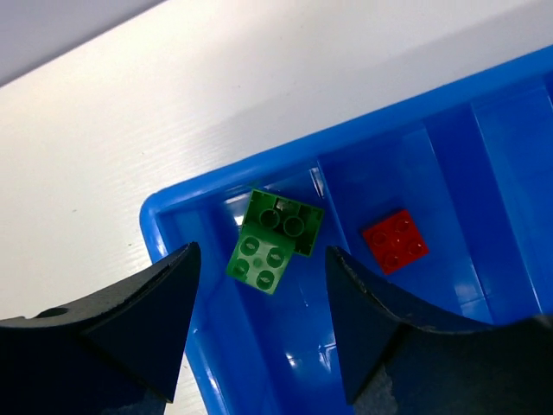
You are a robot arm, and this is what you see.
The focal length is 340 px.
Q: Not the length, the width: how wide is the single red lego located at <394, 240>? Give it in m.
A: 0.032 m.
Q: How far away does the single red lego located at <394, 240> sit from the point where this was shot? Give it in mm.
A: 212 mm.
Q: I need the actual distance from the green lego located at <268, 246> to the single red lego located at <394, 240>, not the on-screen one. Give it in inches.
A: 3.1 in.
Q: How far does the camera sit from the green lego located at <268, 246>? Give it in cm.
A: 20.9 cm.
